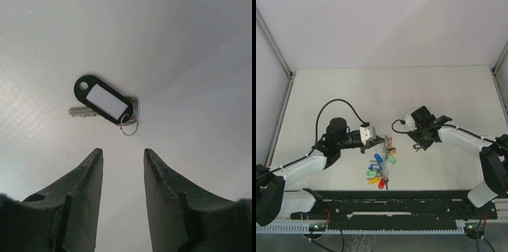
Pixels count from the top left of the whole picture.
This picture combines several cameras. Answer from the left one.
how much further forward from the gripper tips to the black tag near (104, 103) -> Still 4 cm.
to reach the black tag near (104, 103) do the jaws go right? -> No
